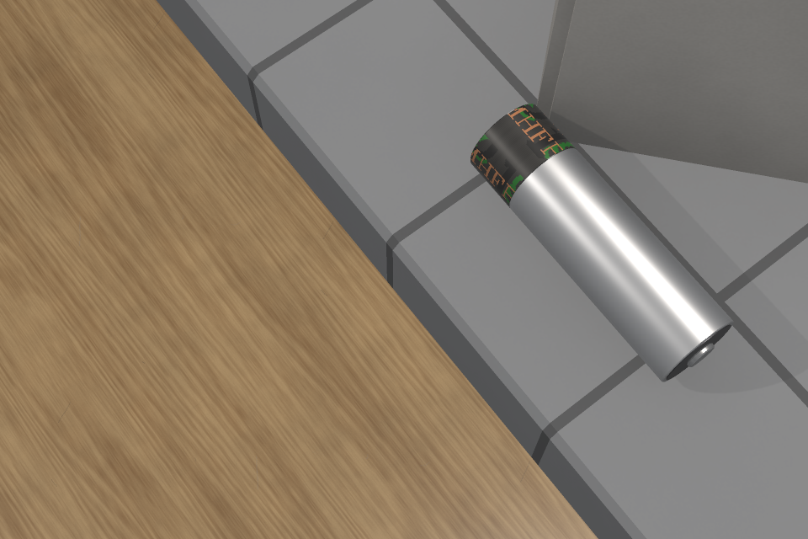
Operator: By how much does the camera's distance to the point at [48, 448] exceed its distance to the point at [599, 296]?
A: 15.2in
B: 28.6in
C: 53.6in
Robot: B
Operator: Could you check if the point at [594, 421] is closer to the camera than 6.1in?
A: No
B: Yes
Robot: A
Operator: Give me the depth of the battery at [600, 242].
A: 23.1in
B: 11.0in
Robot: B
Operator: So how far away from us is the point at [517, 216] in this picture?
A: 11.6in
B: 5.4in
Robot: A
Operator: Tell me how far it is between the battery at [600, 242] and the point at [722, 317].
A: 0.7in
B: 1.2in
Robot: B
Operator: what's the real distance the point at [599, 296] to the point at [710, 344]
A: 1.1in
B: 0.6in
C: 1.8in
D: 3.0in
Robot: A
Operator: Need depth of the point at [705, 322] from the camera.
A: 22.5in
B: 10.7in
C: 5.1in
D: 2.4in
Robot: B
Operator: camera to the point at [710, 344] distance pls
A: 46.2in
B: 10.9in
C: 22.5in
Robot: B
